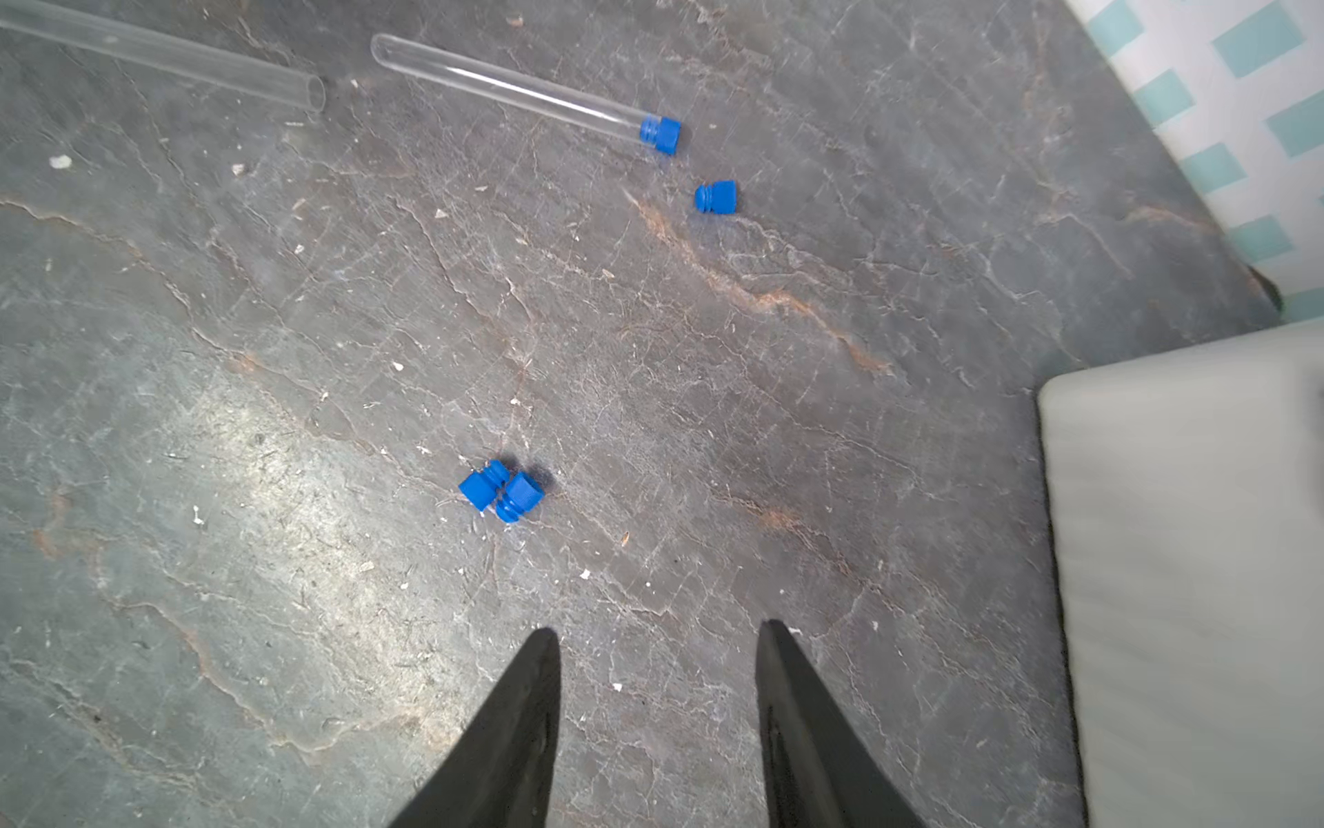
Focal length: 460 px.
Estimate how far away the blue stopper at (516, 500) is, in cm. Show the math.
Physical span: about 2.3 cm
Endpoints: (500, 519), (533, 481)
Apparent span = sqrt((533 - 500)^2 + (519 - 481)^2) = 50 px
Depth = focal length * physical span / apparent span = 460 * 2.3 / 50 = 21.2 cm
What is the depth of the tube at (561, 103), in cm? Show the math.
Physical span: about 16.5 cm
Endpoints: (371, 45), (677, 139)
Apparent span = sqrt((677 - 371)^2 + (139 - 45)^2) = 320 px
Depth = focal length * physical span / apparent span = 460 * 16.5 / 320 = 23.7 cm
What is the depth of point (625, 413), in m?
0.243
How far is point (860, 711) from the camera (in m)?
0.248
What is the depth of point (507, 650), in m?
0.222
